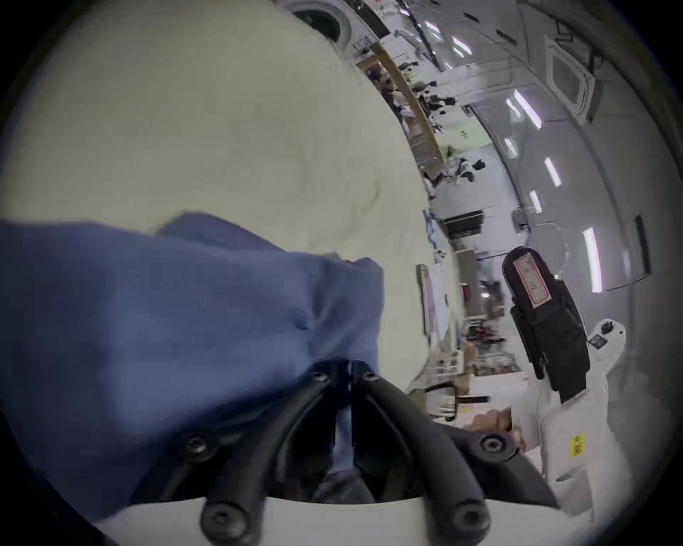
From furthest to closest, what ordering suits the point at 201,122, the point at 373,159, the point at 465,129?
the point at 465,129
the point at 373,159
the point at 201,122

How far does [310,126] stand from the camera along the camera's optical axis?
0.194 metres

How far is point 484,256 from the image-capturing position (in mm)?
7192

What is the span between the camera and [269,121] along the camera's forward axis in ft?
0.473

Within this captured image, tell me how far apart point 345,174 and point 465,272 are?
3485 mm

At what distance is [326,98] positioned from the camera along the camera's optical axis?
24.3 centimetres

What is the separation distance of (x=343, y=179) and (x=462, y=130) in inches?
221.22

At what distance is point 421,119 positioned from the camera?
49.72 inches

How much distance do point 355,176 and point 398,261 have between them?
15.6 centimetres

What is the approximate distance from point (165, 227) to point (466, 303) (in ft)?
12.045

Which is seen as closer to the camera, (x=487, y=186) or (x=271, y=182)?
(x=271, y=182)

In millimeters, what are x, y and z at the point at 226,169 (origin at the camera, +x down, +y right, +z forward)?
(-69, -76, 109)

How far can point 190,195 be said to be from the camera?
3.48 inches

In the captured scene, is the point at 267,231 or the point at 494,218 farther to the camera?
the point at 494,218

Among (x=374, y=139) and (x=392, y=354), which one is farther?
(x=374, y=139)

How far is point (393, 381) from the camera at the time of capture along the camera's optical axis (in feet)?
0.826

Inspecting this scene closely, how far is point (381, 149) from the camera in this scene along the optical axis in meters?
0.403

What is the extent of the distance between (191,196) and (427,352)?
47.8cm

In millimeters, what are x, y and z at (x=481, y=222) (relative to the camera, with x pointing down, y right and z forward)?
(-1680, 4611, 5523)

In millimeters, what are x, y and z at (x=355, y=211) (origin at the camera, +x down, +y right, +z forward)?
(-76, 17, 239)

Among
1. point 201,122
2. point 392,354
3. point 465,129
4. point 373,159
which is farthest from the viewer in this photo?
point 465,129

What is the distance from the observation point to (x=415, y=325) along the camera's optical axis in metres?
0.360

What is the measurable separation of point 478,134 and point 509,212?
4.802 meters
